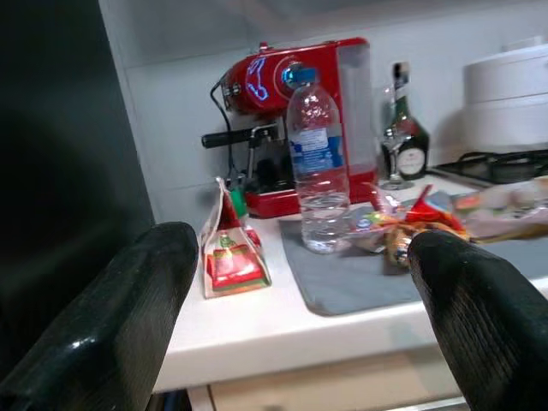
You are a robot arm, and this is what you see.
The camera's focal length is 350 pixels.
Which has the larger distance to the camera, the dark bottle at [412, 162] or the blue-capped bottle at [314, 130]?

The dark bottle is further.

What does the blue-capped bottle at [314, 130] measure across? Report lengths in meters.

It measures about 0.060 m.

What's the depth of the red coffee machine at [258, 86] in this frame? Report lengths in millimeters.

About 570 mm.

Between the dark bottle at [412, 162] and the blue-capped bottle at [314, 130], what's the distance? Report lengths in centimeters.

Close to 41.0 cm.

